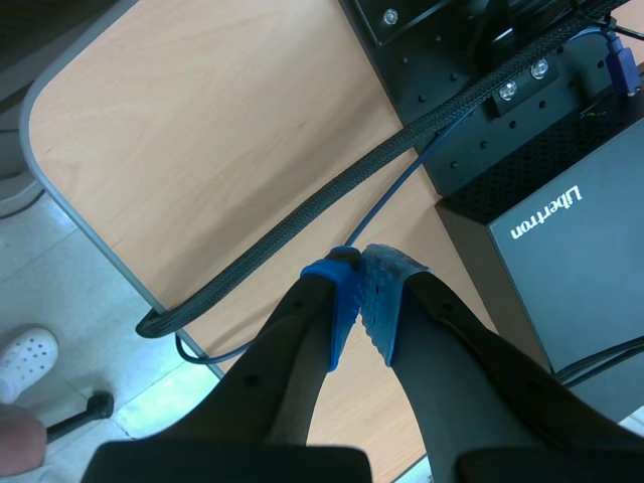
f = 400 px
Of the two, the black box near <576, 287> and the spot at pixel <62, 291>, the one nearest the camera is the black box near <576, 287>.
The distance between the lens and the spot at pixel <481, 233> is 281 millimetres.
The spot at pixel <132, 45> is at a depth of 257 millimetres.
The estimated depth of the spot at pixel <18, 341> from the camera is 928 millimetres.
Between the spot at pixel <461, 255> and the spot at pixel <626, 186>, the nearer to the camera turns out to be the spot at pixel <626, 186>.
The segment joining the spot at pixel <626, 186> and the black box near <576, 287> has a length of 80 millimetres.
